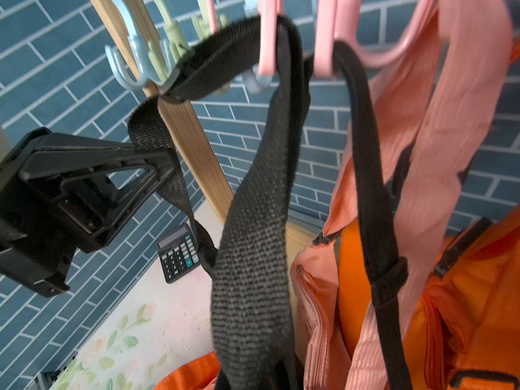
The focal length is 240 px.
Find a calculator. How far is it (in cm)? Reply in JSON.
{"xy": [177, 249], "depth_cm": 69.6}
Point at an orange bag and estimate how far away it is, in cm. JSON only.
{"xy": [479, 358], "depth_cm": 14.5}
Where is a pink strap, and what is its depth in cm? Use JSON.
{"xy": [475, 23], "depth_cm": 9.4}
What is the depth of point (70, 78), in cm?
51.0
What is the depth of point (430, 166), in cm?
12.0
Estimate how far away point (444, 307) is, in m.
0.284
